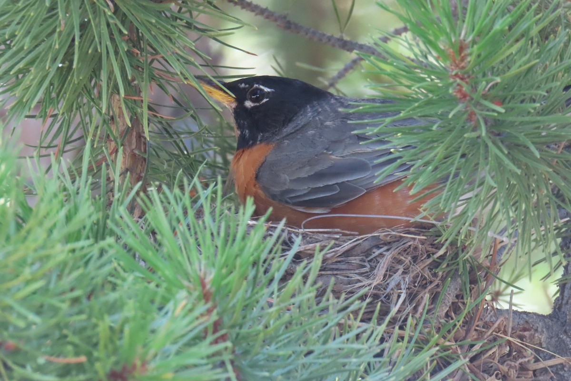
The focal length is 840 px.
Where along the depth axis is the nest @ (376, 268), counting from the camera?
37.2cm
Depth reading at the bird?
42.3cm
